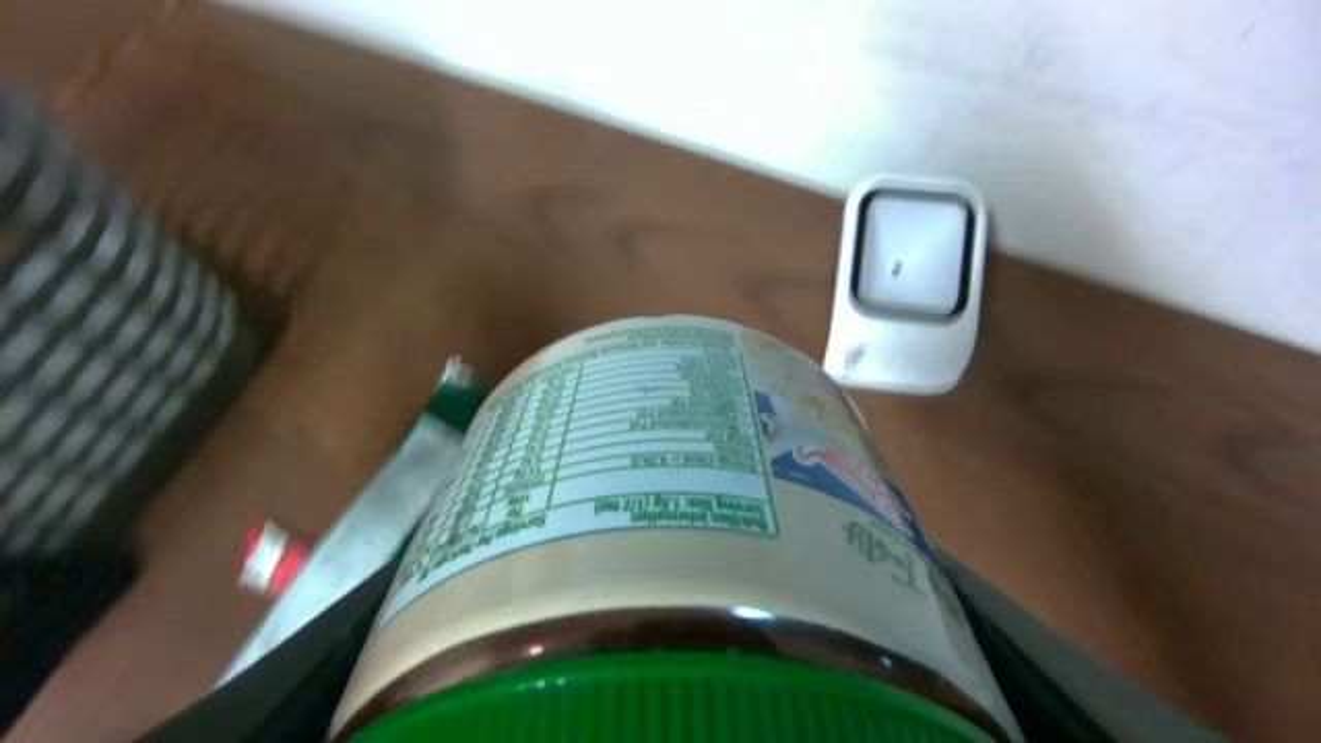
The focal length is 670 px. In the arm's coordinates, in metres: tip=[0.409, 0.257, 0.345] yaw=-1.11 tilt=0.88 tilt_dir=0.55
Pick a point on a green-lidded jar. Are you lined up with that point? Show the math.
Green-lidded jar: pixel (671, 585)
Spot straight below the gripper: (652, 614)
Gap right in the image: about 0.006 m
Gap up in the image: about -0.002 m
Image right, in the arm's axes = (cos(yaw), sin(yaw)) = (cos(-1.11), sin(-1.11)) = (0.445, -0.896)
Image up, in the arm's axes = (-sin(yaw), cos(yaw)) = (0.896, 0.445)
Move = gap right * image right + gap up * image up = 0.006 * (0.445, -0.896) + (-0.002) * (0.896, 0.445) = (0.001, -0.006) m
Goal = tip + move = (0.409, 0.257) + (0.001, -0.006) = (0.410, 0.251) m
Distance to move = sqrt(0.001^2 + (-0.006)^2) = 0.006 m
Lined up (within 0.02 m)? 0.006 < 0.02, so yes
